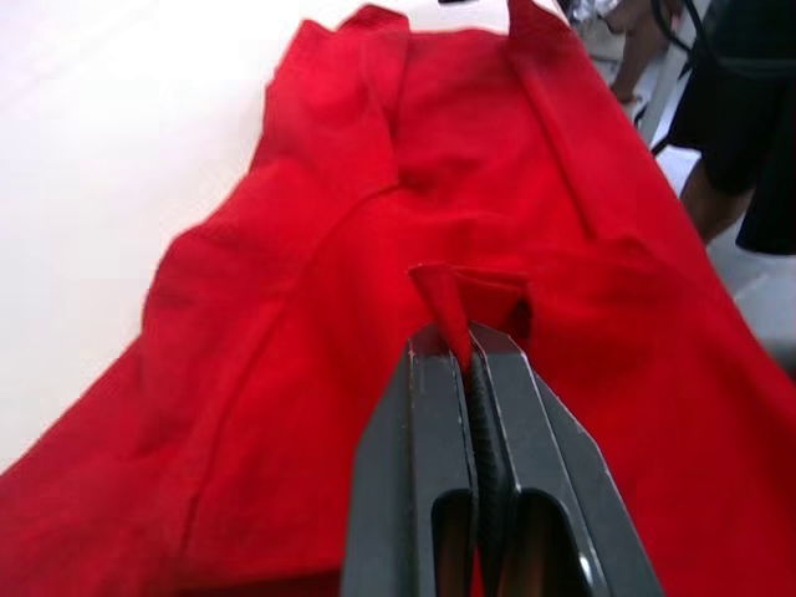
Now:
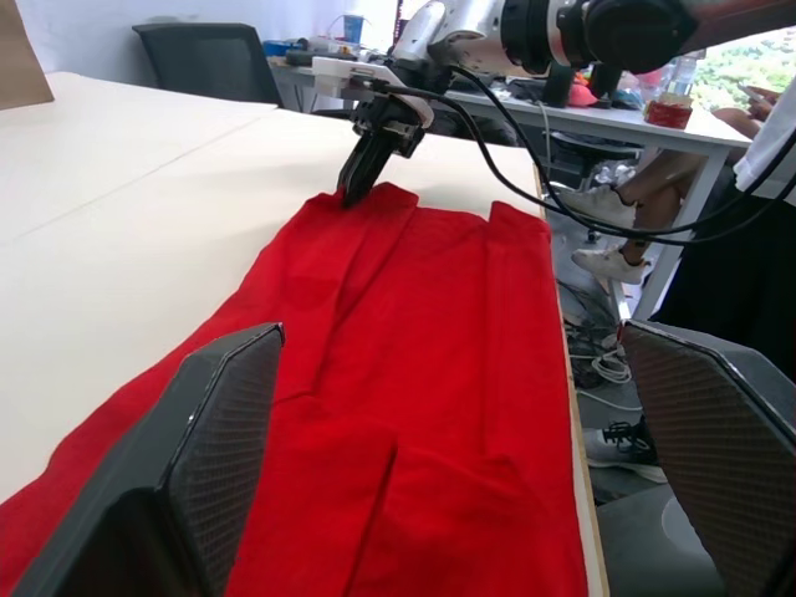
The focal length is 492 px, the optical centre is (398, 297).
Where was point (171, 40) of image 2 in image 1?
out of view
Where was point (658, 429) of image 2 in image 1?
on the gripper
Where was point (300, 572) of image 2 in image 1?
hidden
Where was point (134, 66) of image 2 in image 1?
out of view
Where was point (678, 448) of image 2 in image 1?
on the gripper
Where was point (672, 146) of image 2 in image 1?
out of view
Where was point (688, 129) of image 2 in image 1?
out of view
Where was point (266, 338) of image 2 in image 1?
on the gripper
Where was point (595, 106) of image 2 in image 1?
out of view
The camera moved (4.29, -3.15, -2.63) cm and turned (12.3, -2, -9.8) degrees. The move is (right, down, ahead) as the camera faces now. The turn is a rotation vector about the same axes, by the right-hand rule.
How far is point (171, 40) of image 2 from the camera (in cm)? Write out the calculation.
Same point in image 1: out of view, so can't triangulate
Depth ≈ 93.3 cm
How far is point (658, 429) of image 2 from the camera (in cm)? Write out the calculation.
Same point in image 1: it moves with the camera, so can't triangulate
Depth ≈ 8.7 cm
